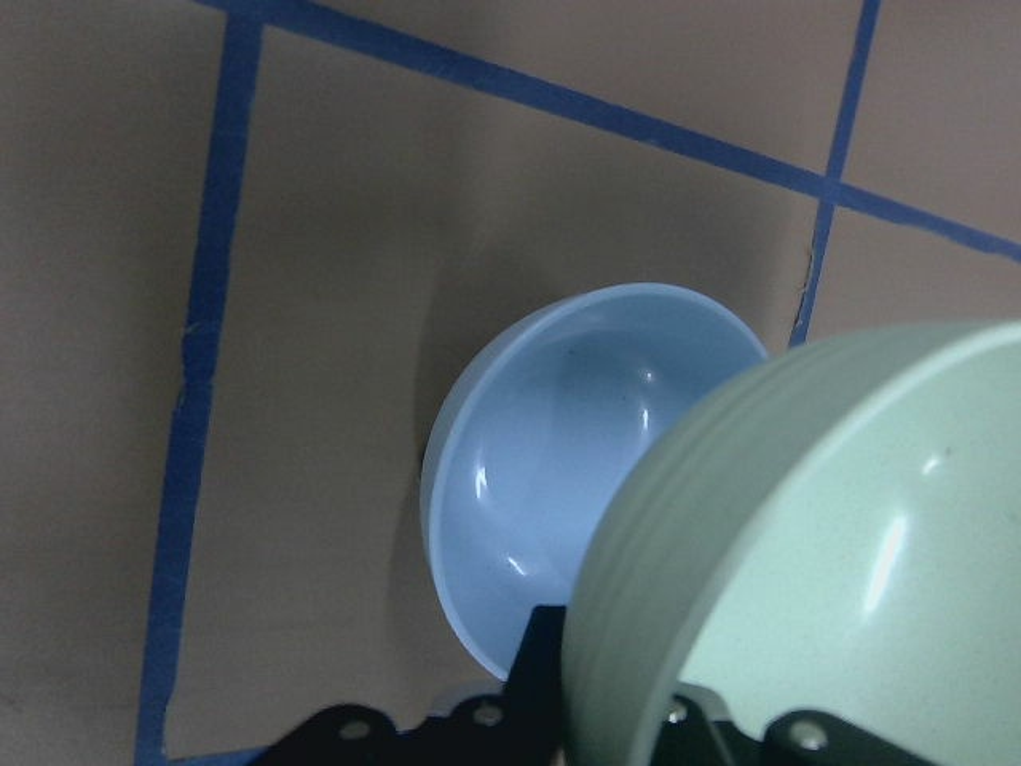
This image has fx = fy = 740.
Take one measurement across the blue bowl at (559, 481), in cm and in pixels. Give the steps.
Real span ≈ 11.8 cm
Edges: (435, 586), (677, 286)
Span in the image = √((677 − 435)² + (586 − 286)²) = 385 px
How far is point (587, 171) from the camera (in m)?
0.268
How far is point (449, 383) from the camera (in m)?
0.259
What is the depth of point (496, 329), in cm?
26.3
